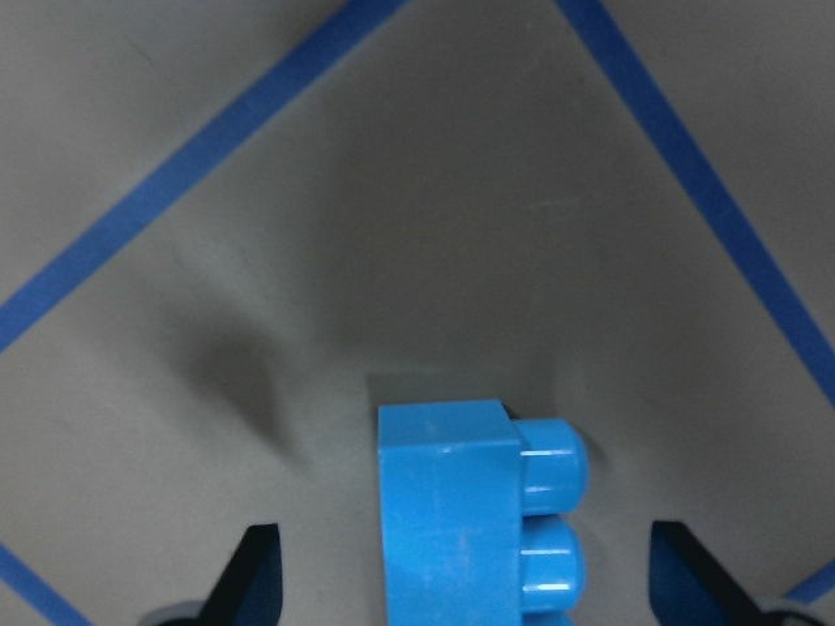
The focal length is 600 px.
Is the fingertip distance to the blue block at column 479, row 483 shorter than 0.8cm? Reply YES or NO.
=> NO.
